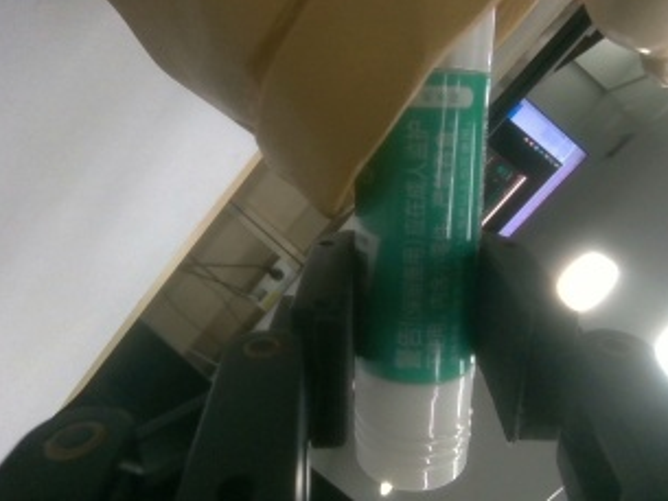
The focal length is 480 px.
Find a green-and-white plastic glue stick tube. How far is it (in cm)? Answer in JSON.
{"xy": [419, 184], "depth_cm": 7.3}
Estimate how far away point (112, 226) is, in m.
0.206
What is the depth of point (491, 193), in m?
1.722
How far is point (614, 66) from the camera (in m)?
4.033
